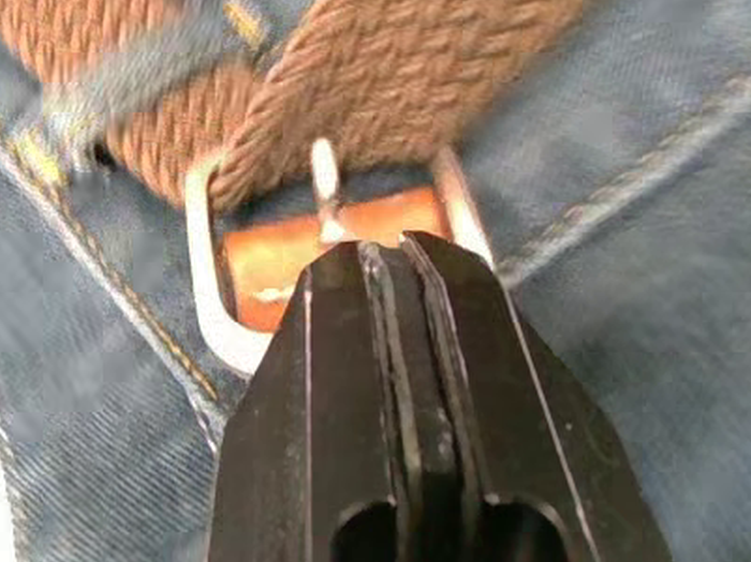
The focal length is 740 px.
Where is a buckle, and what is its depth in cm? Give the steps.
Pixel: (261, 259)
Opposite edges: (194, 277), (465, 180)
Size in pixels = sqrt((465 - 194)**2 + (277 - 180)**2) = 288 px
Physical size ~ 4.0 cm
Depth = focal length * physical size / size in pixels = 740 * 4.0 / 288 = 10.3 cm
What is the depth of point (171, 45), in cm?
12.4
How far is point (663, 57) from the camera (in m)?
0.105
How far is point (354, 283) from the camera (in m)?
0.077
